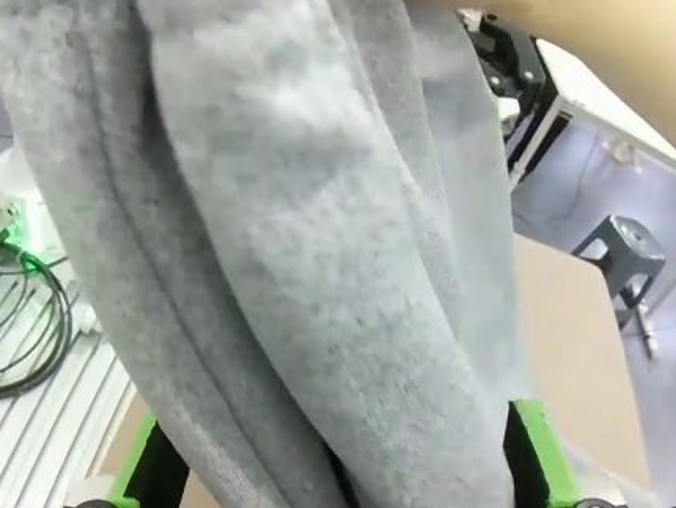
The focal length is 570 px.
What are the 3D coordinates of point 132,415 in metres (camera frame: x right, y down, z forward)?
(-0.180, 0.142, 0.465)

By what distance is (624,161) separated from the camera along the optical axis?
3875mm

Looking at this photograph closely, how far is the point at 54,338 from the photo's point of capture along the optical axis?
2.078 ft

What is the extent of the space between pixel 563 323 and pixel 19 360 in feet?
2.34

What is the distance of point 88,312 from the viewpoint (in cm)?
66.1

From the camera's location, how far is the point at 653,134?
168.8 cm

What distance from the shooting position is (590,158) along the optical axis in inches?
144.95

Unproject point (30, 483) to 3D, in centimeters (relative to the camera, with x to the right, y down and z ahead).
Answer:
(-32.8, 24.3, 51.1)

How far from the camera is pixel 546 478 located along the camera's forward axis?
0.336 ft

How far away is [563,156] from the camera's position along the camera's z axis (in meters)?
3.53

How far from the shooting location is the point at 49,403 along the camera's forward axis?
0.59 m

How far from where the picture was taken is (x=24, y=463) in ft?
1.72

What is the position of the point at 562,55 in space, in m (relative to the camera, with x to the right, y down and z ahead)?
(0.845, -0.751, 1.955)
